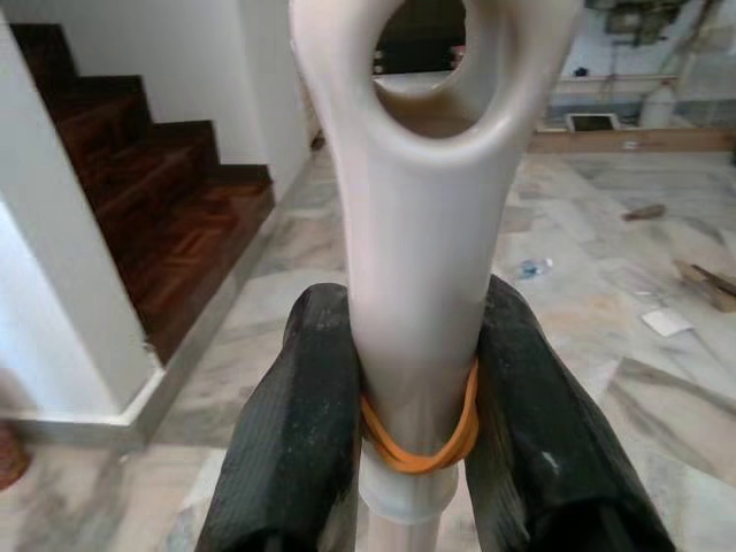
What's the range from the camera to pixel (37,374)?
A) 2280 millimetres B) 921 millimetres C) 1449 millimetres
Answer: B
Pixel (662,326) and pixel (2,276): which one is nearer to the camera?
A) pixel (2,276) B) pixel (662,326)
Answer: A
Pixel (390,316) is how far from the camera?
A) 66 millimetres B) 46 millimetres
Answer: A
